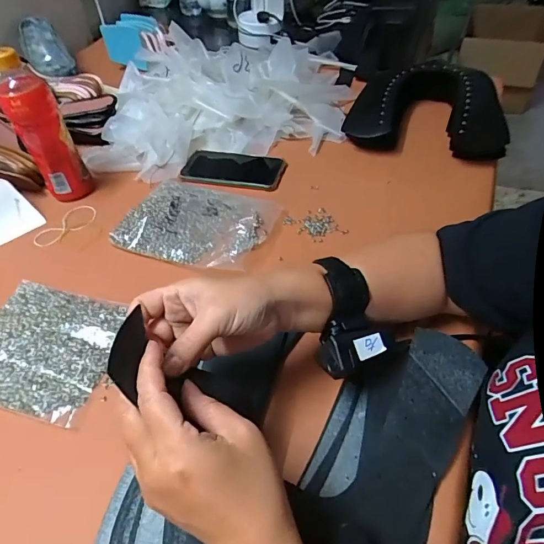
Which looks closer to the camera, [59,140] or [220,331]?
[220,331]

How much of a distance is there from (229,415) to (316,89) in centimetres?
64.2

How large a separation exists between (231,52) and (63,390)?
1.957 feet

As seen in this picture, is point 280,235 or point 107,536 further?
point 280,235

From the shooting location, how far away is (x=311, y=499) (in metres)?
0.302

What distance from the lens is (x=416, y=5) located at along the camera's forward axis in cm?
102.6

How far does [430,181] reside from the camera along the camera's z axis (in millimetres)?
620

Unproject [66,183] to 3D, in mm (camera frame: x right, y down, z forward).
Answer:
(-309, -133, 612)

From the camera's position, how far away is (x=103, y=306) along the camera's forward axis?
0.487 metres

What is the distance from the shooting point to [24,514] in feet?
2.069

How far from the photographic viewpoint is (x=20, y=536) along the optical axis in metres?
0.613

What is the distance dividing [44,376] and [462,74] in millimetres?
710

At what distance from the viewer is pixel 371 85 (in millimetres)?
703

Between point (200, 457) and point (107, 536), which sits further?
point (107, 536)

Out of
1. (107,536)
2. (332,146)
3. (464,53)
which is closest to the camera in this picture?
(107,536)

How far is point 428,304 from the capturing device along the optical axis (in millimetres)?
395

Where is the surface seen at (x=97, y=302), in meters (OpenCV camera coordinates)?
(-0.211, 0.037, 0.491)

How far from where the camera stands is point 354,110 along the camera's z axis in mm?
669

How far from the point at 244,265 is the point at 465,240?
0.808ft

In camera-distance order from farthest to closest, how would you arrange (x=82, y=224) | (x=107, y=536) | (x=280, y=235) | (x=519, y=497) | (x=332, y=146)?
(x=332, y=146) > (x=82, y=224) > (x=280, y=235) > (x=107, y=536) > (x=519, y=497)

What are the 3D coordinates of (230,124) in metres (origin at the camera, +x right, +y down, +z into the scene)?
(-0.068, -0.246, 0.677)

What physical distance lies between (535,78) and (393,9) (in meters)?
1.167

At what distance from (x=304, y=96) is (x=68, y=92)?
1.448 feet
